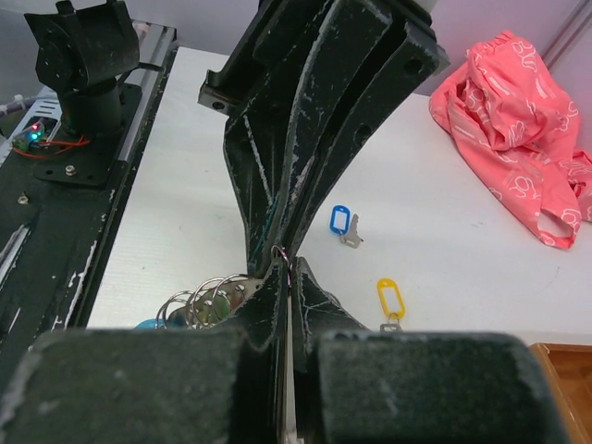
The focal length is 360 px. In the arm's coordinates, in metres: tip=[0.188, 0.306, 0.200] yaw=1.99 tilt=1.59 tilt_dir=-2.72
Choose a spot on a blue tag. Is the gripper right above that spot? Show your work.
Blue tag: pixel (339, 216)
Spot straight below the gripper: (232, 392)
Offset right in the image ~ 0.109 m
Offset up in the image ~ 0.206 m
Image right, in the arm's axes = (cos(yaw), sin(yaw)) = (cos(1.99), sin(1.99)) = (-0.407, 0.913)
Image up, in the arm's axes = (-sin(yaw), cos(yaw)) = (-0.913, -0.407)
Move = offset right * image right + offset up * image up = 0.109 * (-0.407, 0.913) + 0.206 * (-0.913, -0.407) = (-0.232, 0.016) m
Goal = tip + move = (0.188, 0.306) + (-0.232, 0.016) = (-0.044, 0.322) m
Length of the move = sqrt((-0.232)**2 + 0.016**2) = 0.233 m
Lined up (within 0.02 m)? 0.233 >= 0.02, so no
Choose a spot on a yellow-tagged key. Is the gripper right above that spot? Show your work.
Yellow-tagged key: pixel (389, 293)
Spot straight below the gripper: (232, 392)
Offset right in the image ~ 0.157 m
Offset up in the image ~ 0.107 m
Image right, in the arm's axes = (cos(yaw), sin(yaw)) = (cos(1.99), sin(1.99)) = (-0.407, 0.913)
Image up, in the arm's axes = (-sin(yaw), cos(yaw)) = (-0.913, -0.407)
Move = offset right * image right + offset up * image up = 0.157 * (-0.407, 0.913) + 0.107 * (-0.913, -0.407) = (-0.162, 0.100) m
Goal = tip + move = (0.188, 0.306) + (-0.162, 0.100) = (0.026, 0.406) m
Length of the move = sqrt((-0.162)**2 + 0.100**2) = 0.190 m
Lined up (within 0.02 m)? 0.190 >= 0.02, so no
